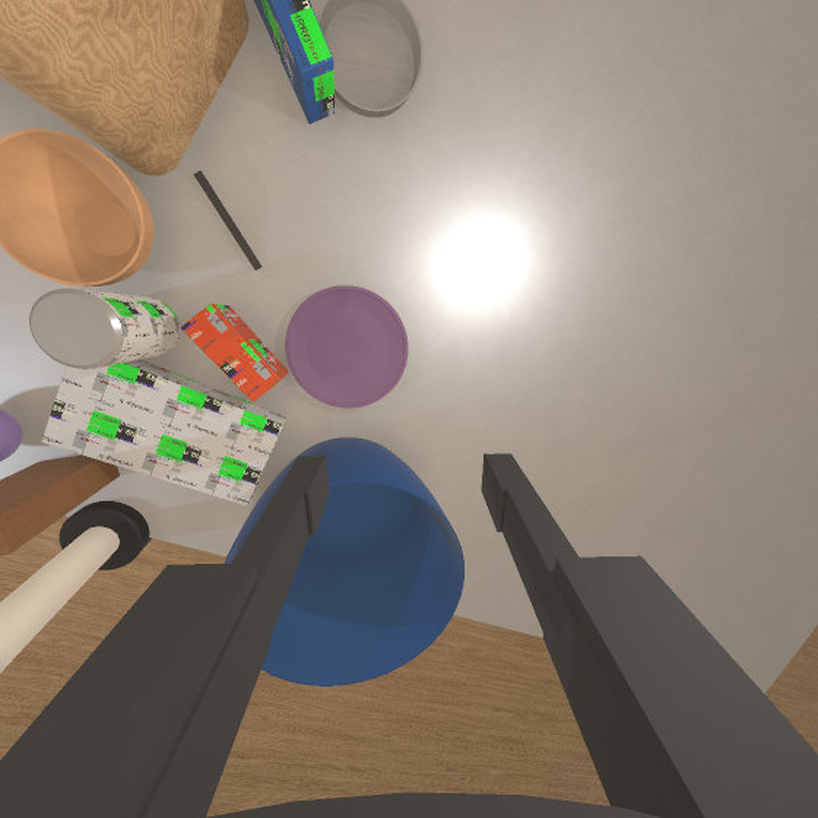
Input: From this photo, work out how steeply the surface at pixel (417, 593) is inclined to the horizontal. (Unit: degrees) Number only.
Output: 85
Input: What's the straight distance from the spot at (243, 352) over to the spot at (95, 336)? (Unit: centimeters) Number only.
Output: 11.6
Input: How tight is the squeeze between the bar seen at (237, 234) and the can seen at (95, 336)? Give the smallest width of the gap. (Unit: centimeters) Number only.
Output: 10.4
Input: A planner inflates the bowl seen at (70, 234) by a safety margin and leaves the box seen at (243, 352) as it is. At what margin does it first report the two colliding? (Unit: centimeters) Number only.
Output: 6.6
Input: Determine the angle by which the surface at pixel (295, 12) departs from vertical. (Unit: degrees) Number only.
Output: 90
